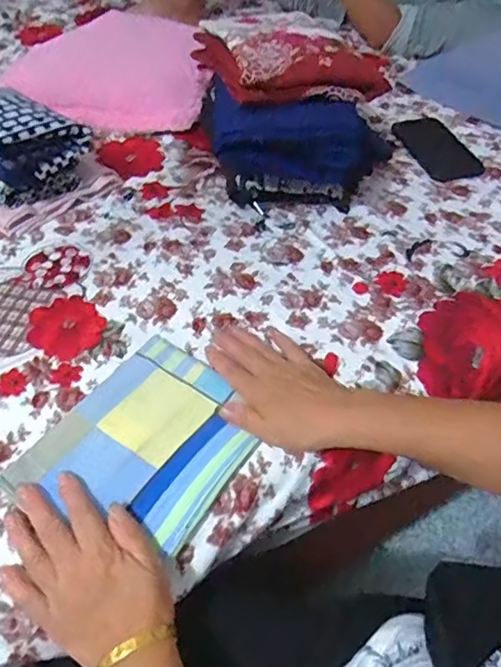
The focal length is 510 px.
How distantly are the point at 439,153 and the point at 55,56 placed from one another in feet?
2.220

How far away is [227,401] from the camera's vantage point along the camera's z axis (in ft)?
1.511

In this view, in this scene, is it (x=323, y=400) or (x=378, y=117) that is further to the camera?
(x=378, y=117)

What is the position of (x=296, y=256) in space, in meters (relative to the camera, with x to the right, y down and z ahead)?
(0.054, -0.092, 0.612)

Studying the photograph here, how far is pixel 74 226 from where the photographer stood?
645 millimetres

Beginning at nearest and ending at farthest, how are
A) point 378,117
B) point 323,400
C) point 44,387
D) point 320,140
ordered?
point 323,400
point 44,387
point 320,140
point 378,117

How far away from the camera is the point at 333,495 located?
48.2cm

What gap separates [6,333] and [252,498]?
0.985ft

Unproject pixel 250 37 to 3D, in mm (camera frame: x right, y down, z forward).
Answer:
(0, -350, 608)

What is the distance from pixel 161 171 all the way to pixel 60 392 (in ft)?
1.224

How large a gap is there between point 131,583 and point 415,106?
2.606 ft

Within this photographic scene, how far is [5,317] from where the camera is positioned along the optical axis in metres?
0.539

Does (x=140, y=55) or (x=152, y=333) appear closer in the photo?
(x=152, y=333)

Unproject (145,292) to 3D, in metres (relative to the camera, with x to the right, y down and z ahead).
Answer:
(-0.115, -0.046, 0.567)

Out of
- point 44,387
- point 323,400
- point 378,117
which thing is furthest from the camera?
point 378,117

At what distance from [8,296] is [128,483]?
270 millimetres

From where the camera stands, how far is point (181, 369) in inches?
19.16

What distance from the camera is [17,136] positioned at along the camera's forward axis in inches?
23.17

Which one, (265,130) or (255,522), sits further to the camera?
(265,130)

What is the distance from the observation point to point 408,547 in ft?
2.726

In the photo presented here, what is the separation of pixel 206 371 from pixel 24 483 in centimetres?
17.8

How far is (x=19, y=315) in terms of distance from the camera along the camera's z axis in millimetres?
540

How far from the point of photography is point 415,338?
515 mm
